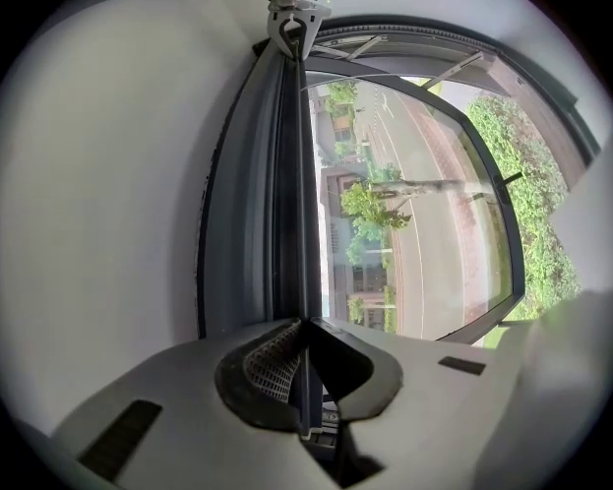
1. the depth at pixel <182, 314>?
12.9 centimeters, roughly.
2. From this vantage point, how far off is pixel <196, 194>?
It's roughly 16.5 centimeters from the lens.
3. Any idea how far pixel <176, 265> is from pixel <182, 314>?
It comes to 5.7 centimeters.
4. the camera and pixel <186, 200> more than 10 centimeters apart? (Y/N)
Y
